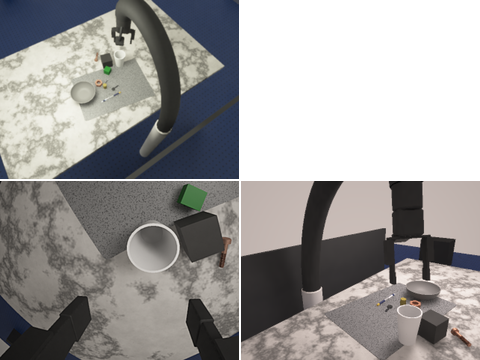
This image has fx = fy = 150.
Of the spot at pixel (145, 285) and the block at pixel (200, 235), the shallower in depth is the block at pixel (200, 235).
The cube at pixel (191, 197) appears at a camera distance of 19.7 cm.
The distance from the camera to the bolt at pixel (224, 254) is 24.8 cm.
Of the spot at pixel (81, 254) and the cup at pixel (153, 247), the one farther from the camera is the spot at pixel (81, 254).
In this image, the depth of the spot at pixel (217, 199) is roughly 21.6 cm.
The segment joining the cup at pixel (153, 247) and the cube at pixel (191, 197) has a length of 11.3 cm.
